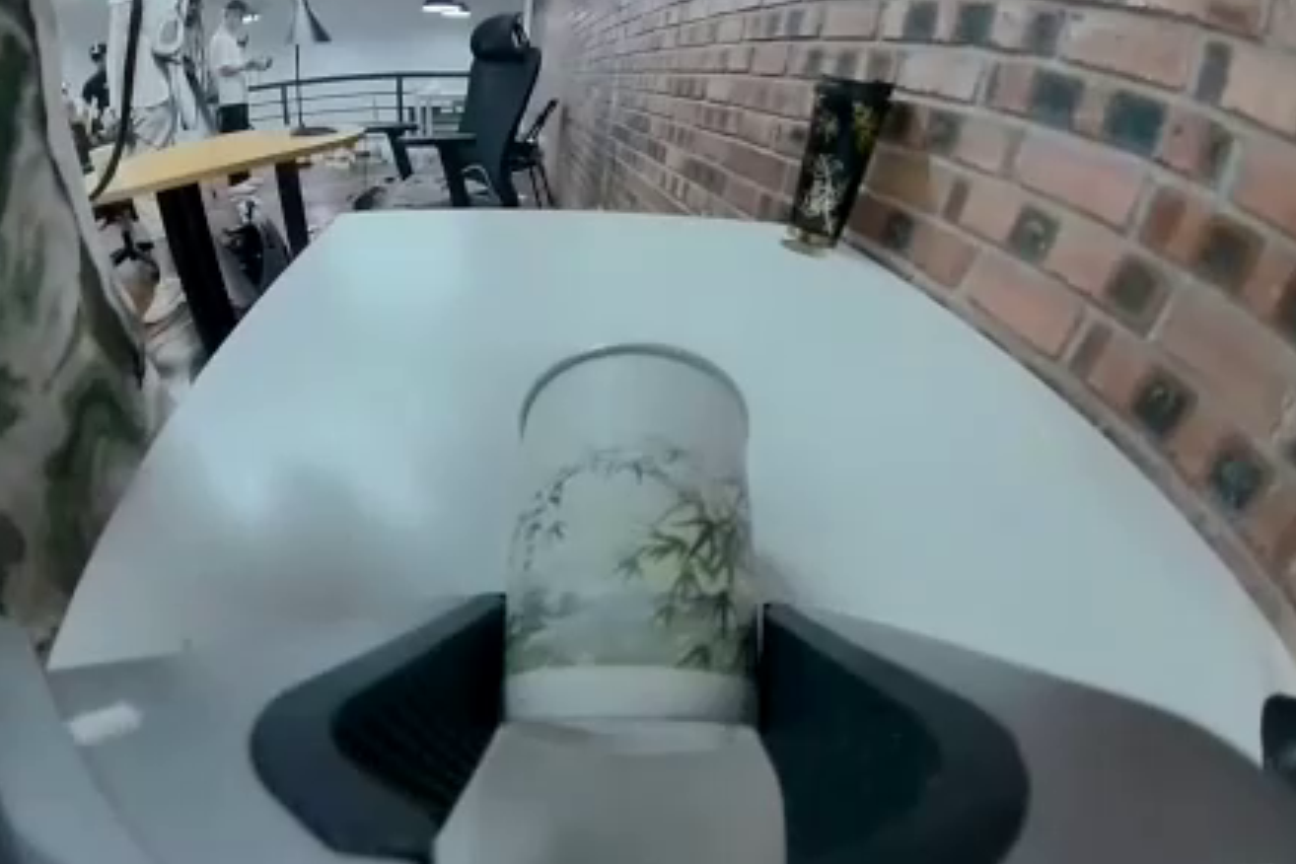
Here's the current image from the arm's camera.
(1) Find the true width of the cup at <631, 599>.
(A) 10.4 cm (B) 20.7 cm (C) 41.2 cm (D) 5.2 cm
Solution: (D) 5.2 cm
